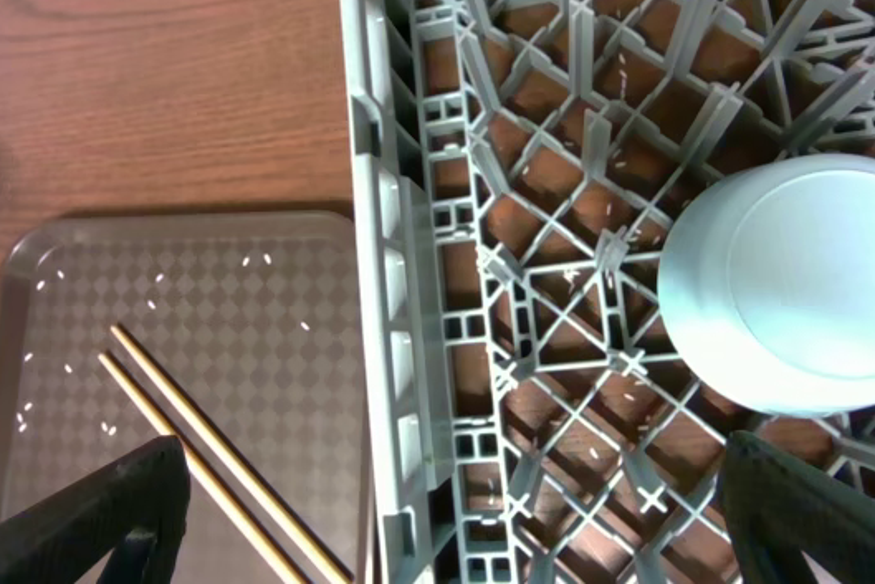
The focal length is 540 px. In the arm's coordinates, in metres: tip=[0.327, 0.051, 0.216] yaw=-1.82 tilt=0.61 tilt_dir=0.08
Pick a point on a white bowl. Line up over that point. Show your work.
White bowl: at (819, 283)
Going straight down, the gripper lands at: (542, 399)
Error right in the image ≈ 0.112 m
Error up in the image ≈ 0.051 m
Image right, in the arm's axes = (cos(yaw), sin(yaw)) = (cos(-1.82), sin(-1.82)) = (-0.247, -0.969)
Image up, in the arm's axes = (-sin(yaw), cos(yaw)) = (0.969, -0.247)
Move = error right × image right + error up × image up = 0.112 × (-0.247, -0.969) + 0.051 × (0.969, -0.247) = (0.022, -0.121) m
New position = tip + move = (0.327, 0.051) + (0.022, -0.121) = (0.349, -0.070) m
Distance to move = √(0.022² + (-0.121)²) = 0.123 m
Lined up before the move (within 0.02 m)? 0.123 ≥ 0.02, so no
